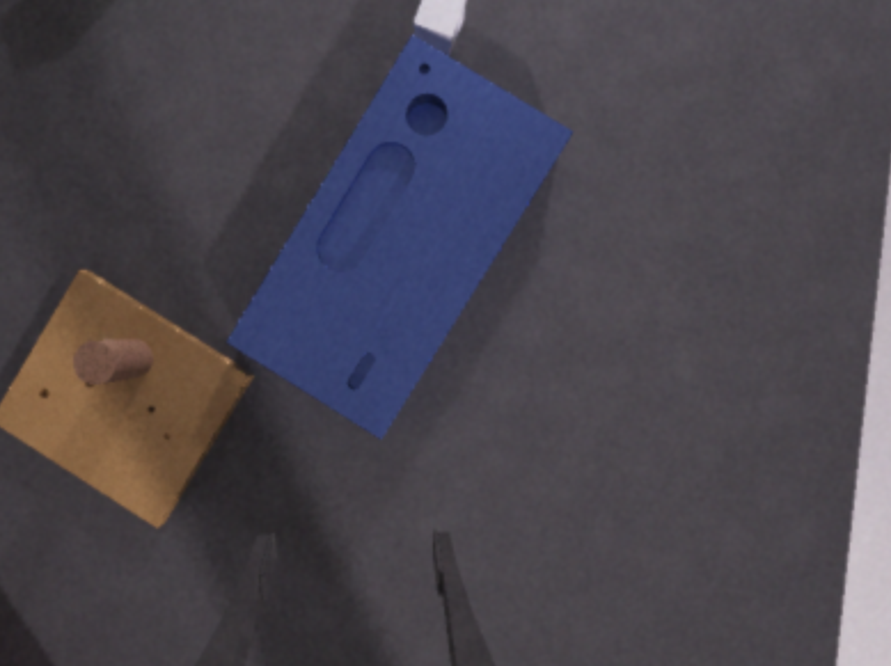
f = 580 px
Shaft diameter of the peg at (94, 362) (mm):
24 millimeters
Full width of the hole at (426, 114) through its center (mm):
24 millimeters
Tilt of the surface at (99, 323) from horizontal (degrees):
0°
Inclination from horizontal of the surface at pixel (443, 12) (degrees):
1°
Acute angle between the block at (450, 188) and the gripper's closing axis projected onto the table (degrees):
57°
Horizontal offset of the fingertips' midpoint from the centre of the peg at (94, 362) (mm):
165 millimeters
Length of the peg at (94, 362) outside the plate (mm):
44 millimeters
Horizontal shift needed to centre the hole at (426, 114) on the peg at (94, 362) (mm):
229 millimeters
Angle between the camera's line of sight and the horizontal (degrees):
88°
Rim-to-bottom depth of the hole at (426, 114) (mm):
15 millimeters
